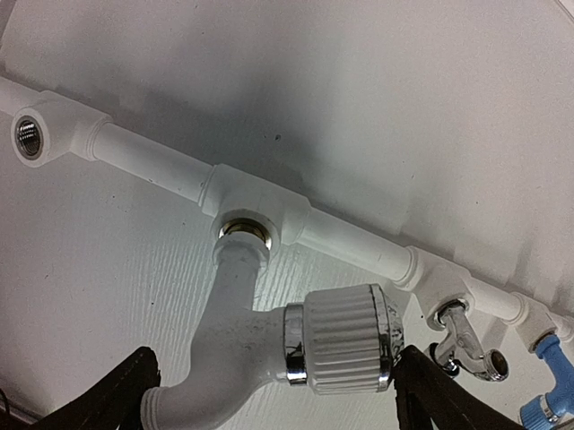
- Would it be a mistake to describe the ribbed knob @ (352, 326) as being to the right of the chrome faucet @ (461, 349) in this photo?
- yes
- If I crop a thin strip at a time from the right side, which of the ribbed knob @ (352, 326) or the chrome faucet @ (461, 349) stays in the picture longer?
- the ribbed knob
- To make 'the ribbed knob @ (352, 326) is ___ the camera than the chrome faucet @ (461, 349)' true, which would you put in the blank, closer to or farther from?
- closer to
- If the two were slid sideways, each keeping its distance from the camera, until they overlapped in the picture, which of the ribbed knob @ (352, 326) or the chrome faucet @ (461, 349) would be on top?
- the ribbed knob
